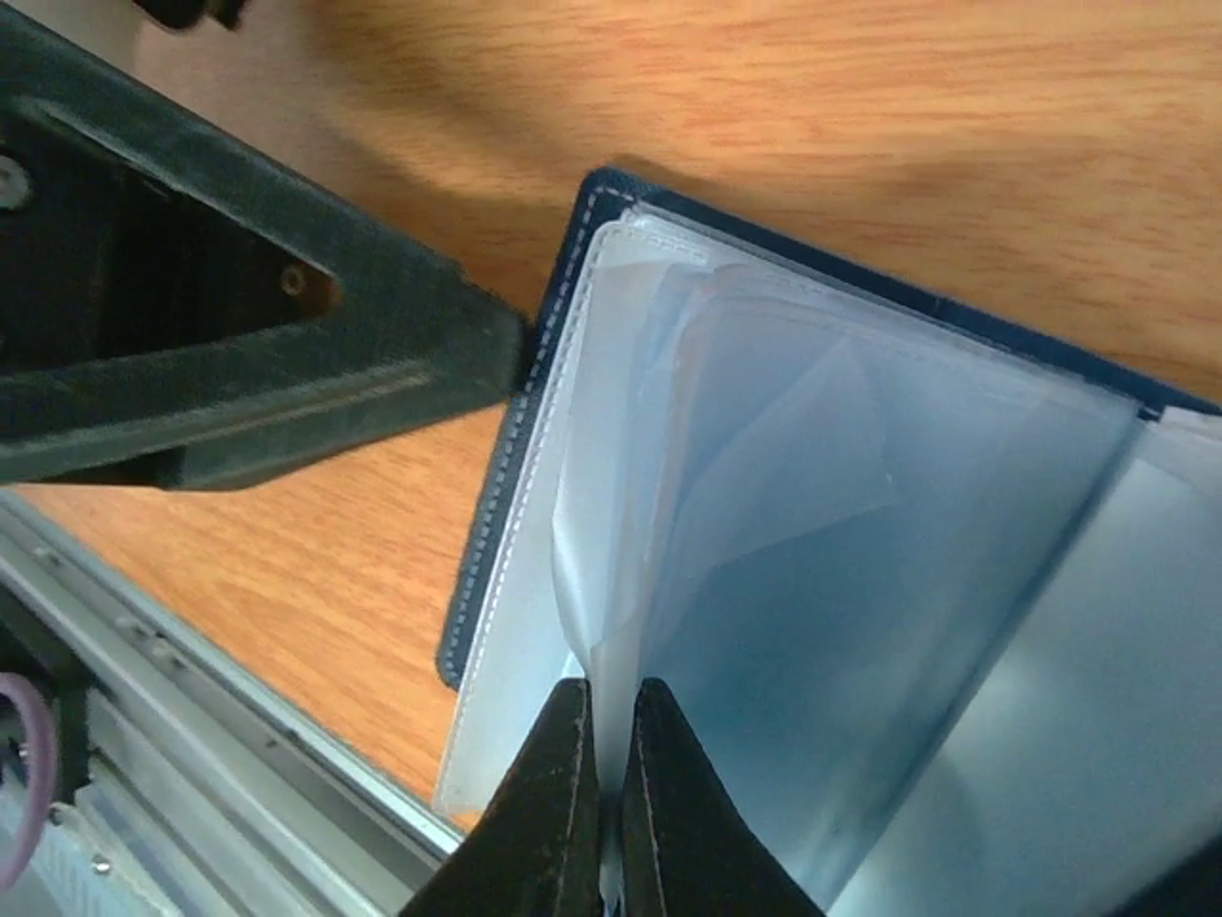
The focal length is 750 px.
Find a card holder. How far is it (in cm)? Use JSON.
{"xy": [791, 488], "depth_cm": 10.5}
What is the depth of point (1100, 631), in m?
0.086
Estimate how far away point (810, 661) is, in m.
0.106
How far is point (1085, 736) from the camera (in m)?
0.088
